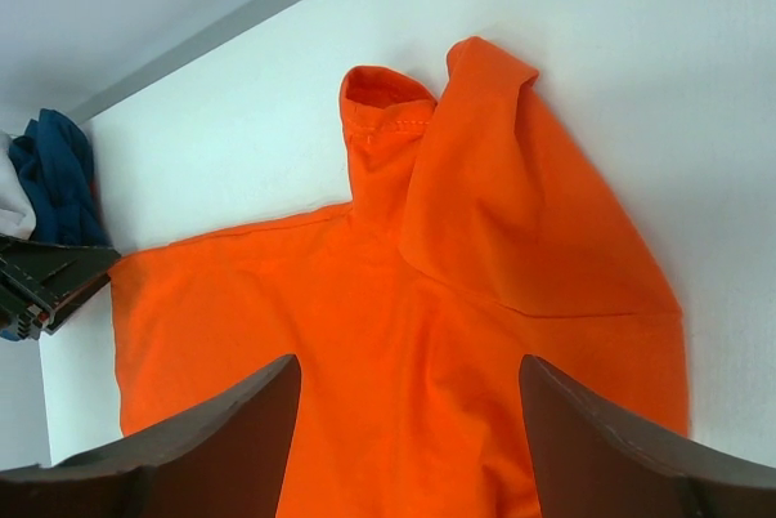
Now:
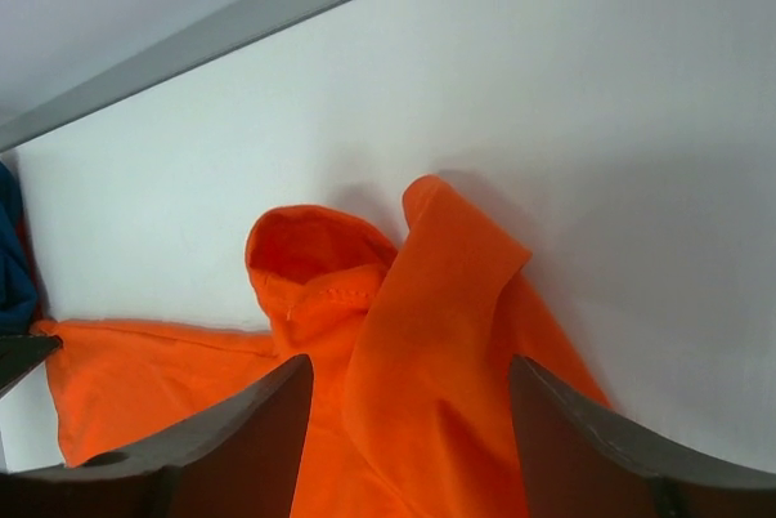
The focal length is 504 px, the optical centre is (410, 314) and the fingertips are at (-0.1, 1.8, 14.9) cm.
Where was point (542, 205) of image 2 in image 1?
[548, 38]
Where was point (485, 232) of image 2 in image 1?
[505, 62]
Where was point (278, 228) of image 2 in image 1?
[361, 79]
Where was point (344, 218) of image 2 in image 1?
[404, 79]
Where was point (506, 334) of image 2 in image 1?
[527, 142]
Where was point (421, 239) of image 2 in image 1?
[460, 76]
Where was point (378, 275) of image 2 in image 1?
[431, 107]
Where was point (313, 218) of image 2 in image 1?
[383, 77]
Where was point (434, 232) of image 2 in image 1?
[469, 70]
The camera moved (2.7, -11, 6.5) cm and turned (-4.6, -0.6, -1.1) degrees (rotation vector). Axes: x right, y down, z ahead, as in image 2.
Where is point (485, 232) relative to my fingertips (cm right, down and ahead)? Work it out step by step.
Same point in image 1: (505, 62)
Lens distortion: small
With the camera's turn undone = (505, 62) rotated by (4.6, 0.6, 1.1) degrees = (520, 11)
Disparity in y = 11 - 232 = -221 px
Pixels from centre = 11 - 314 = -303 px
Depth = (focal length * move down - pixels from centre * move ahead) / disparity = (504 * (-11) - (-303) * 6.5) / (-221) = (-5544 - (-1969.5)) / (-221) = -3574.5 / (-221) = 16.2 cm
Right of the camera = (x - centre x) * depth / focal length = (485 - 410) * 16.2 / 504 = 2.4 cm
Down from the camera = (y - centre y) * depth / focal length = (232 - 314) * 16.2 / 504 = -2.6 cm
From the fingertips = (right, down, depth) - fingertips = (2.4, -2.6, 16.2) - (-0.1, 1.8, 14.9) = (2.5, -4.4, 1.3) cm
Between the fingers? no
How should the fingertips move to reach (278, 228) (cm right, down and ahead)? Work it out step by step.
Same point in image 1: (361, 79)
Lens distortion: small
With the camera's turn undone = (361, 79) rotated by (4.6, 0.6, 1.1) degrees = (369, 27)
Disparity in y = 27 - 228 = -201 px
Pixels from centre = 27 - 314 = -287 px
Depth = (focal length * move down - pixels from centre * move ahead) / disparity = (504 * (-11) - (-287) * 6.5) / (-201) = (-5544 - (-1865.5)) / (-201) = -3678.5 / (-201) = 18.3 cm
Right of the camera = (x - centre x) * depth / focal length = (278 - 410) * 18.3 / 504 = -4.8 cm
Down from the camera = (y - centre y) * depth / focal length = (228 - 314) * 18.3 / 504 = -3.1 cm
From the fingertips = (right, down, depth) - fingertips = (-4.8, -3.1, 18.3) - (-0.1, 1.8, 14.9) = (-4.7, -4.9, 3.4) cm
Between the fingers? no
